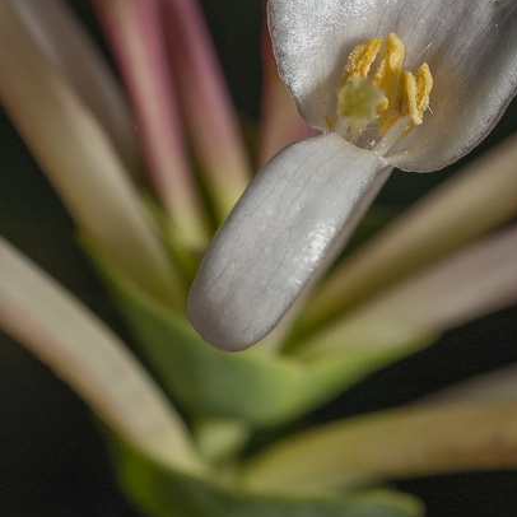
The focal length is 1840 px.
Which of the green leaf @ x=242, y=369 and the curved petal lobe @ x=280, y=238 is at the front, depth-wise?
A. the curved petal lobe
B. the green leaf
A
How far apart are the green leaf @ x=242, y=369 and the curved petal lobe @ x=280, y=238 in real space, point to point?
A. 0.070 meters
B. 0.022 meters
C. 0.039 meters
B
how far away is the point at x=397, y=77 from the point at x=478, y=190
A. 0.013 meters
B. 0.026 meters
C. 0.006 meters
B
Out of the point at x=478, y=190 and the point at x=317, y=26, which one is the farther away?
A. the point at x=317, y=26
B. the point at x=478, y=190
B
